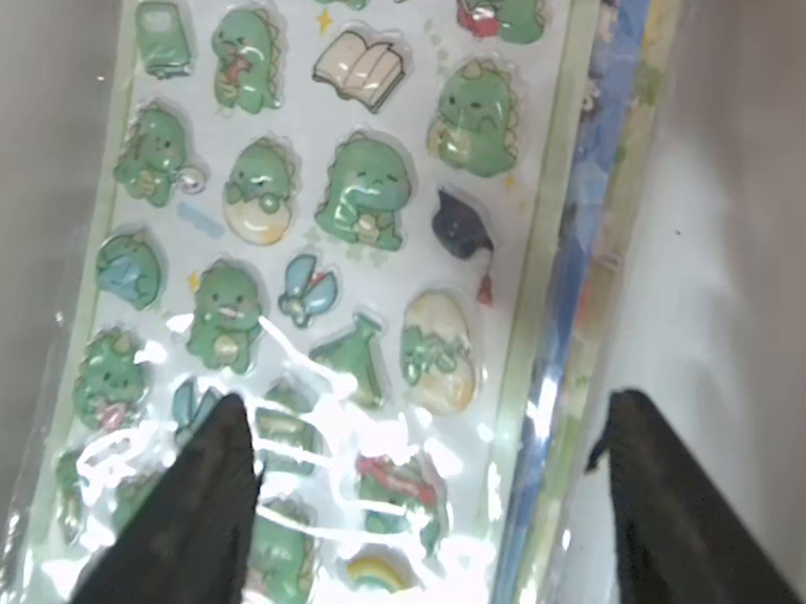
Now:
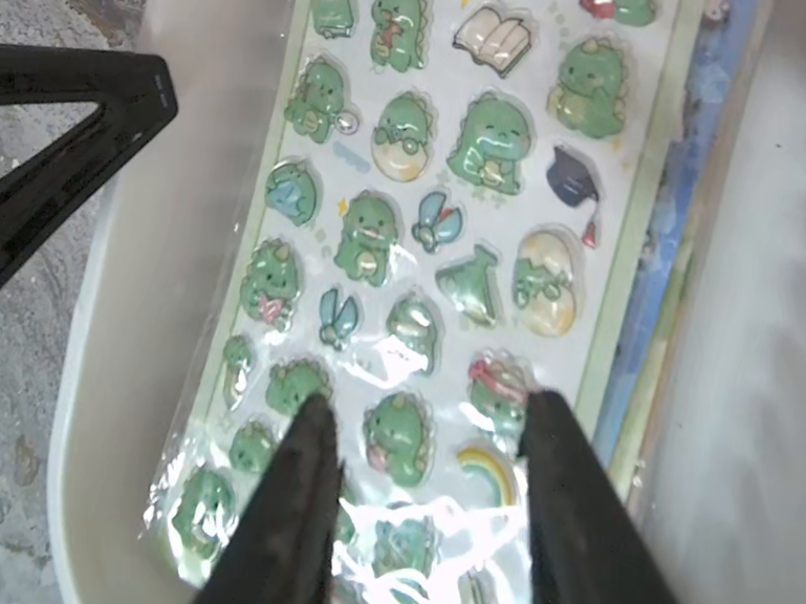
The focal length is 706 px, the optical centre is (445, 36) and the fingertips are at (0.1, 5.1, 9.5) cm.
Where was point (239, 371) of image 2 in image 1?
[78, 496]
